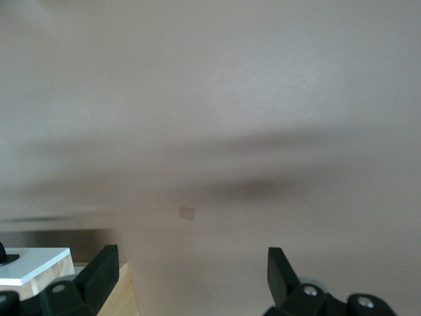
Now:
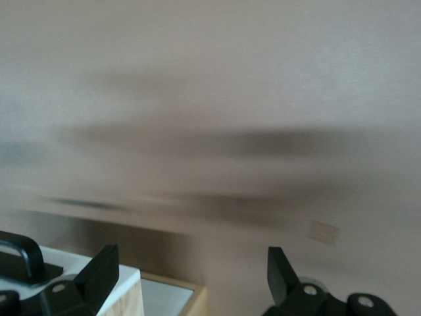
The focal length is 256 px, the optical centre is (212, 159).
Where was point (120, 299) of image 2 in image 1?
[57, 264]
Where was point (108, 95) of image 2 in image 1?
[42, 140]
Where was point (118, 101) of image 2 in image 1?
[50, 143]
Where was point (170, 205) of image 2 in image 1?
[95, 210]
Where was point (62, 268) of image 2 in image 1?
[18, 255]
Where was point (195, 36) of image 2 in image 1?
[95, 101]
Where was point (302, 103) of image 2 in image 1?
[161, 139]
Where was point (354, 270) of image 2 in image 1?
[207, 232]
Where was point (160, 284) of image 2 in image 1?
hidden
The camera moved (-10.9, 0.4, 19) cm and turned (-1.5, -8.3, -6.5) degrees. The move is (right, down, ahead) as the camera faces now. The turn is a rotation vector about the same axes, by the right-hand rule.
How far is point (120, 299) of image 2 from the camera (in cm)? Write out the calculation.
Same point in image 1: (57, 264)
Lens distortion: small
With the camera's turn undone = (57, 264) rotated by (1.5, 8.3, 6.5) degrees = (96, 234)
Shift in y = 234 − 299 = -65 px
Pixels from centre = 234 − 159 = 75 px
Depth = (focal length × move down − pixels from centre × move ahead) / shift = (256 × 0.4 − 75 × 19) / (-65) = (102.4 − 1425) / (-65) = -1322.6 / (-65) = 20.3 cm
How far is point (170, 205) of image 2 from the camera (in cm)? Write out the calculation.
Same point in image 1: (95, 210)
Lens distortion: small
With the camera's turn undone = (95, 210) rotated by (1.5, 8.3, 6.5) degrees = (133, 190)
Shift in x = 133 − 170 = -37 px
Pixels from centre = 133 − 212 = -79 px
Depth = (focal length × move right − pixels from centre × move ahead) / shift = (256 × (-10.9) − (-79) × 19) / (-37) = (-2790.4 − (-1501)) / (-37) = -1289.4 / (-37) = 34.8 cm
